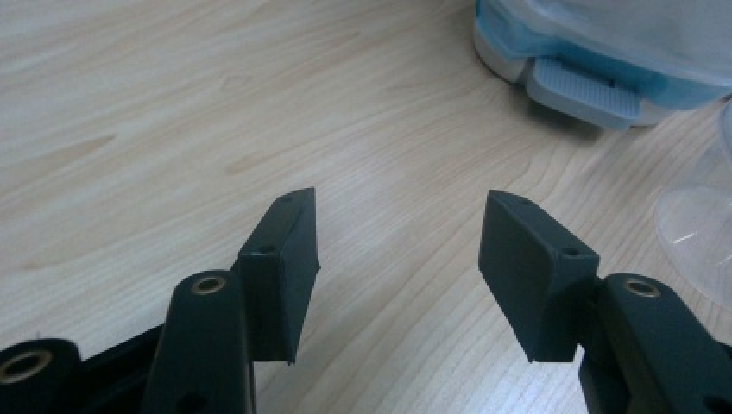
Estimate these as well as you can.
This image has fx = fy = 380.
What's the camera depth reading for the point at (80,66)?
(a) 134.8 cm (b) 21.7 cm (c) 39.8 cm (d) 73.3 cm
(b) 21.7 cm
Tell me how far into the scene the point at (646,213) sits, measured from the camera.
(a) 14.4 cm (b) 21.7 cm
(b) 21.7 cm
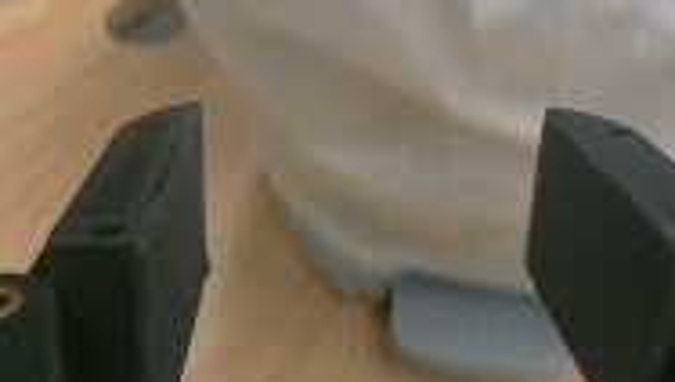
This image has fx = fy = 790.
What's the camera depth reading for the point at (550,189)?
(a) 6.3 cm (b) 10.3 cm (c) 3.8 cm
(b) 10.3 cm
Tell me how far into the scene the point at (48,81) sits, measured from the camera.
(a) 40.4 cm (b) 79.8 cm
(a) 40.4 cm
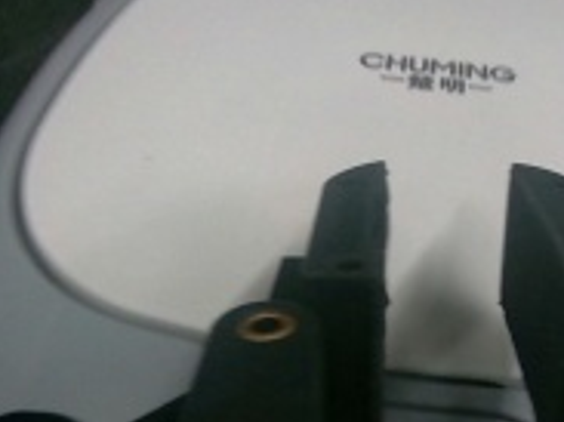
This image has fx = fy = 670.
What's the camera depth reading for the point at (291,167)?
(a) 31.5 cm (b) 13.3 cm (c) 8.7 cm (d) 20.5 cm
(b) 13.3 cm
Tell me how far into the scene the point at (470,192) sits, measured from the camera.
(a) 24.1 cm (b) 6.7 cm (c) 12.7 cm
(c) 12.7 cm
